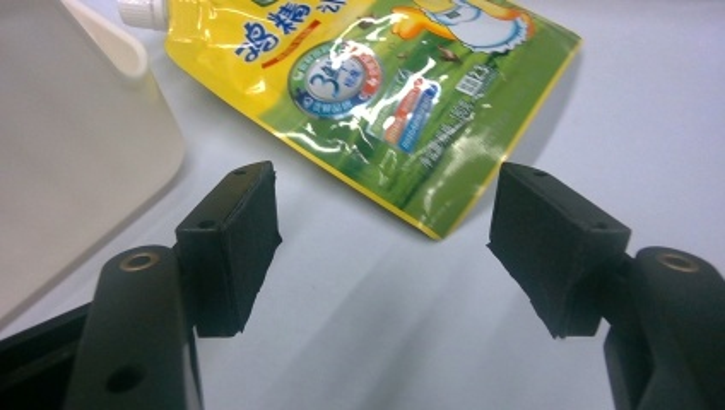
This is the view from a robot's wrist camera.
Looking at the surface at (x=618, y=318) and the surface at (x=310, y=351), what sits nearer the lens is the surface at (x=618, y=318).
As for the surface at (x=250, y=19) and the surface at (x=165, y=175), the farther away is the surface at (x=250, y=19).
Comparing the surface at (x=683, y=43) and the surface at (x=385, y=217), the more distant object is the surface at (x=683, y=43).
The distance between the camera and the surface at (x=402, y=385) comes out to 4.5 in.
